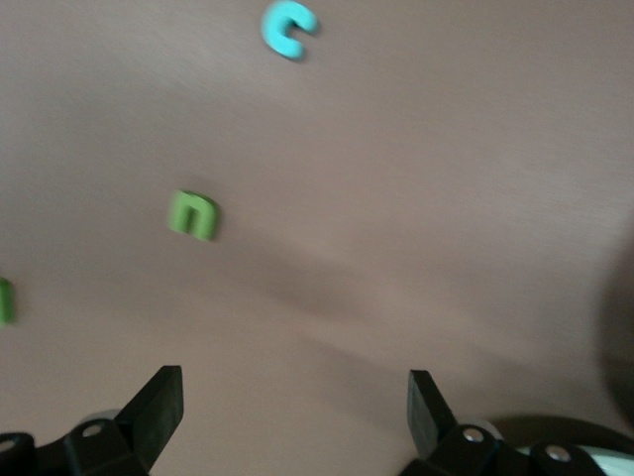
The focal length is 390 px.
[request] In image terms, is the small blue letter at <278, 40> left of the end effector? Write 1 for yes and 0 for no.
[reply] 1
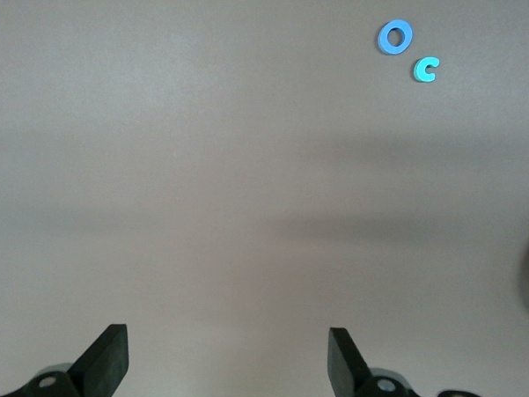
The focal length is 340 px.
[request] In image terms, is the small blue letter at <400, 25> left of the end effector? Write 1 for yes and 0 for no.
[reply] 0
